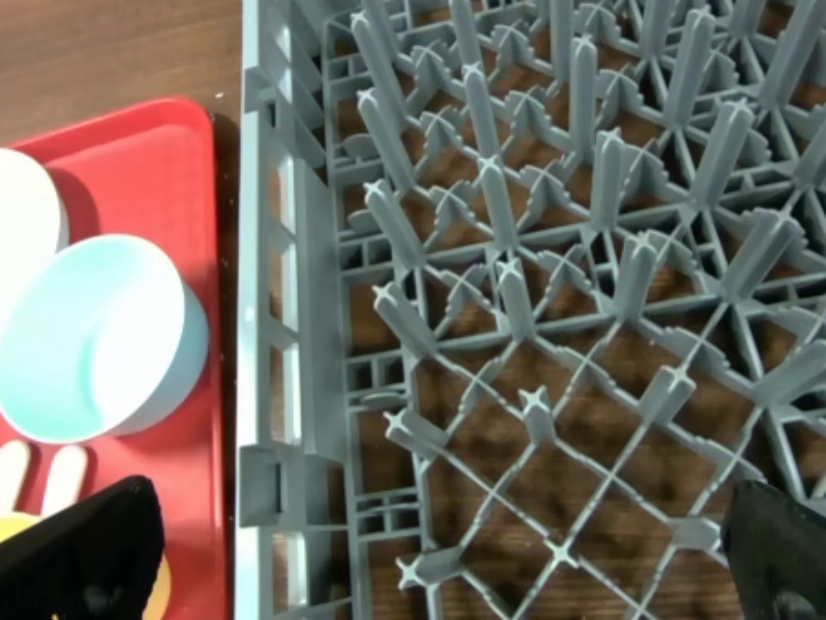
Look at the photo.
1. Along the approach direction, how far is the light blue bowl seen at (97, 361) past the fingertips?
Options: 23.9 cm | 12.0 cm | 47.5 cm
23.9 cm
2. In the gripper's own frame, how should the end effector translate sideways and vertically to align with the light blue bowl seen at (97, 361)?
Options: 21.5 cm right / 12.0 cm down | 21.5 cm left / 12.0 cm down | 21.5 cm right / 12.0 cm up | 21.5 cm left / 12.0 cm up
21.5 cm left / 12.0 cm down
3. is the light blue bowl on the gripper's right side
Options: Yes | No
No
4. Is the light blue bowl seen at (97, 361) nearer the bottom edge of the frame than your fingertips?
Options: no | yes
no
